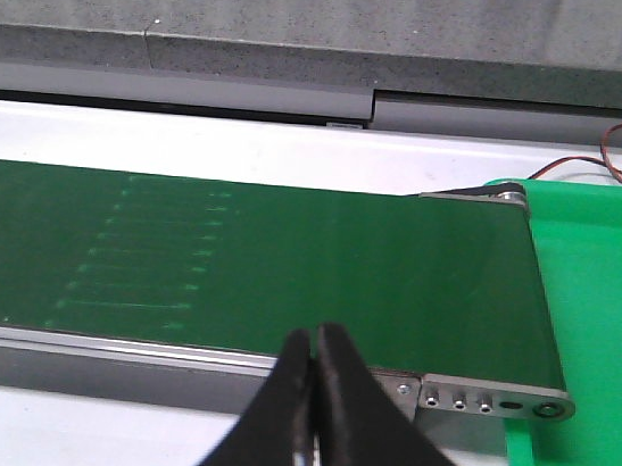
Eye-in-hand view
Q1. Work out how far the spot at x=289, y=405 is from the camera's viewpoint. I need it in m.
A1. ~0.083 metres

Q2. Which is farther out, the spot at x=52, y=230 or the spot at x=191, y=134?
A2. the spot at x=191, y=134

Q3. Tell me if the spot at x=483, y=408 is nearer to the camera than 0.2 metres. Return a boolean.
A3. false

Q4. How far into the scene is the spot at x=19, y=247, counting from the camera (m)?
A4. ~0.374 metres

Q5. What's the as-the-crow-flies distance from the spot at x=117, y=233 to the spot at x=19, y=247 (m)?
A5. ~0.062 metres

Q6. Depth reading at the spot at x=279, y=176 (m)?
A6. ~0.540 metres

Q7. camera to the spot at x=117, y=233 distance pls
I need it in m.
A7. ~0.384 metres

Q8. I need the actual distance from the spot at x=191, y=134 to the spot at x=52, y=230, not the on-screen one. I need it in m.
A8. ~0.231 metres

